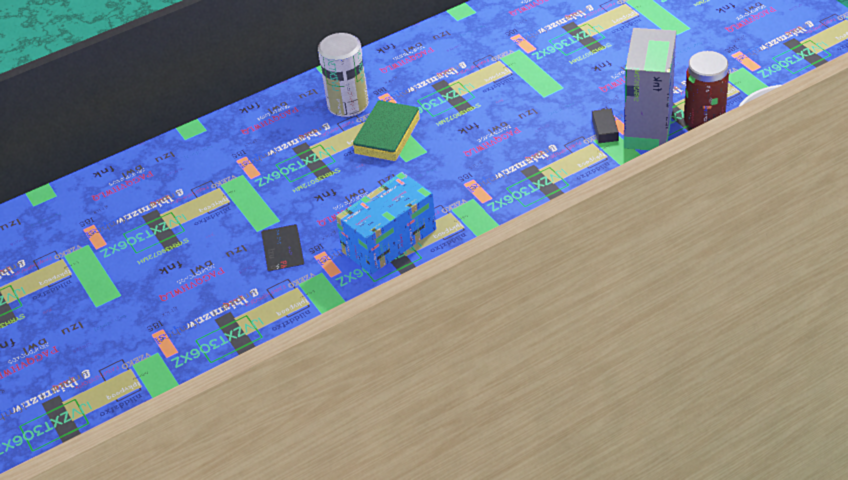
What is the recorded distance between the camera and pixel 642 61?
2.056 m

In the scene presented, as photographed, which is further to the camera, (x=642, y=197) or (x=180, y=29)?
(x=180, y=29)

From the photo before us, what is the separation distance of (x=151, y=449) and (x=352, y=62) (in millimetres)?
993

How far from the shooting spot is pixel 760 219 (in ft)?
5.424

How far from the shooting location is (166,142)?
88.73 inches

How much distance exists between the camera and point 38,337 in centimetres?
197.8

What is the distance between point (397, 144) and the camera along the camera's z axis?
216.8 centimetres

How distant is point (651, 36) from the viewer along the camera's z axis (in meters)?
2.096

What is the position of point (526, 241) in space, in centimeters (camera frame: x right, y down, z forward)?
(10.4, 0.2, 144.1)

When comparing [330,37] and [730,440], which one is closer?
[730,440]

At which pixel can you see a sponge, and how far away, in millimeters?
(386, 130), 2193 millimeters

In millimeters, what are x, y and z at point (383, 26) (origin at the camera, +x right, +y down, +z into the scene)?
(-73, -387, 2584)

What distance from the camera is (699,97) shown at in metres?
2.118

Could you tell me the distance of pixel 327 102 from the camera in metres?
2.261

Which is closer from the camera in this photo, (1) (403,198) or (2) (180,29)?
(1) (403,198)

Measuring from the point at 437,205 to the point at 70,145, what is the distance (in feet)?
2.210

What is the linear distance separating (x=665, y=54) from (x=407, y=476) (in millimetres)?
809

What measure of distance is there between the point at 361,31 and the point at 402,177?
60.2 cm
